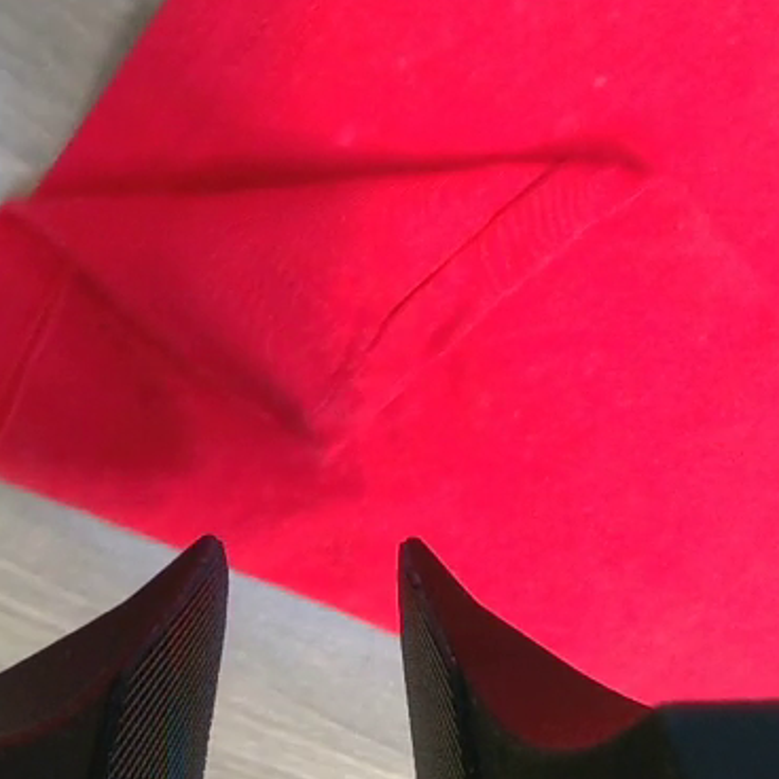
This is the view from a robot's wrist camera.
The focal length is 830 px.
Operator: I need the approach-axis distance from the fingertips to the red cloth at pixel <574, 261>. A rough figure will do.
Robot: 5 centimeters
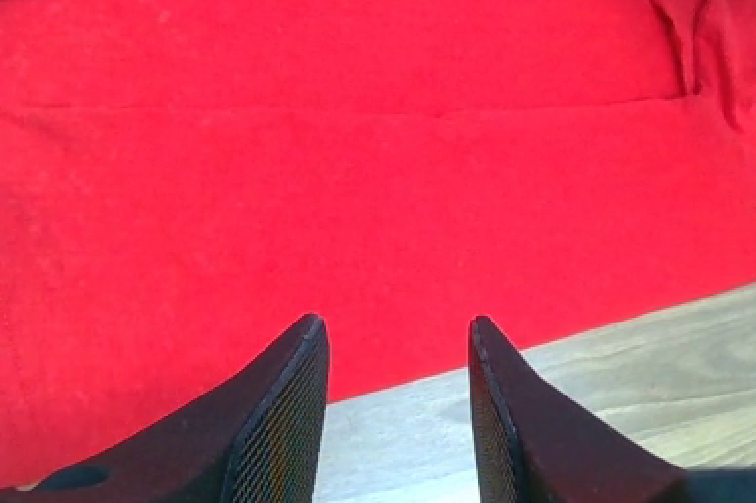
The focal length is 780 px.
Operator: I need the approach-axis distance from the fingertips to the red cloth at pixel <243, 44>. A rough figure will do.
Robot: 17 centimeters
